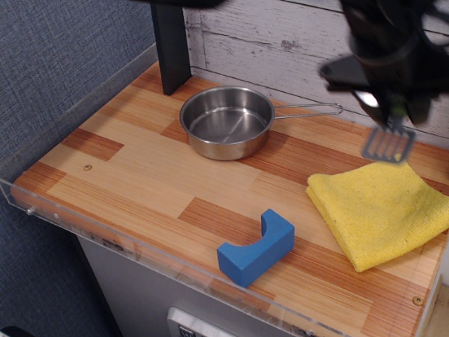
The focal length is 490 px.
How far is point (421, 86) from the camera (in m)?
0.336
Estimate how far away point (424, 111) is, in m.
0.354
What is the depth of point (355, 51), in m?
0.296
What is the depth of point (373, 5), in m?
0.262
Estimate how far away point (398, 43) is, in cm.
28.7
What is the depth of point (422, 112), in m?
0.356
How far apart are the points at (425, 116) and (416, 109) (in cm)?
1.5
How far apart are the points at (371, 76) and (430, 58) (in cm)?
4.1
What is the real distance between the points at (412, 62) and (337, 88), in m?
0.060
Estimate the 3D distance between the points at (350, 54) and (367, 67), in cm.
3.6
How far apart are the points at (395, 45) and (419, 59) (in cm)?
4.9
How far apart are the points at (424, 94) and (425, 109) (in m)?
0.018
